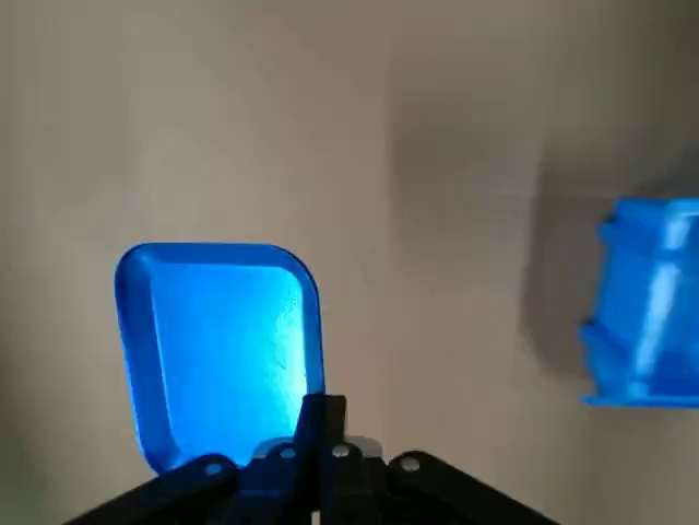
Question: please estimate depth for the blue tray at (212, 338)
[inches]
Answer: 6.9 in

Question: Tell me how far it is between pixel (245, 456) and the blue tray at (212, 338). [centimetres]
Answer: 5.6 cm

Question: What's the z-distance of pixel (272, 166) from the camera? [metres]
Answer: 0.337 m

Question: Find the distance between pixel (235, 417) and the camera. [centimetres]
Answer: 18.2 cm

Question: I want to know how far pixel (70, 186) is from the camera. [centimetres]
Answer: 35.1 cm

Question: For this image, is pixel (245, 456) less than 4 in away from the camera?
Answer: No

